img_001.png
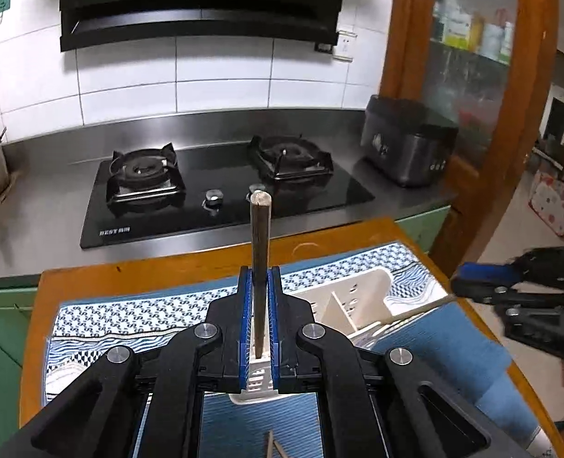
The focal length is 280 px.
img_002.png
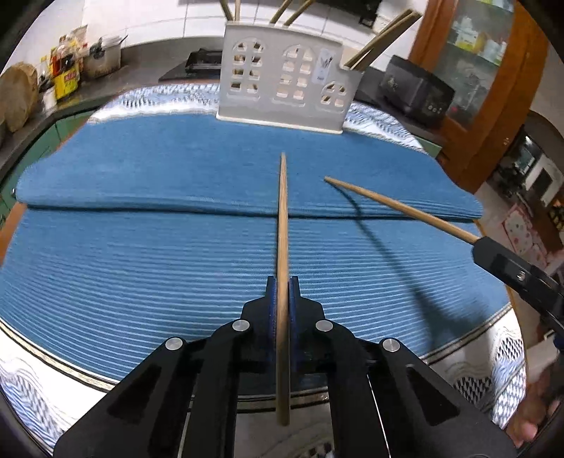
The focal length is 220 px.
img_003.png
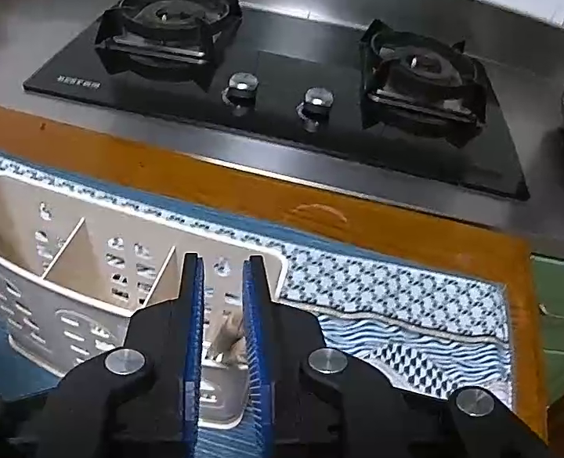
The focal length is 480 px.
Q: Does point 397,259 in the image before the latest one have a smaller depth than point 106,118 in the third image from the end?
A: Yes
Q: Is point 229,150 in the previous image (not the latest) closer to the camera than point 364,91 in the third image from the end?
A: Yes
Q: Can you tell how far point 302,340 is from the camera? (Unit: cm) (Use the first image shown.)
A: 7.9 cm
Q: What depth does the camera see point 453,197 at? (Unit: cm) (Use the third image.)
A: 59.2 cm
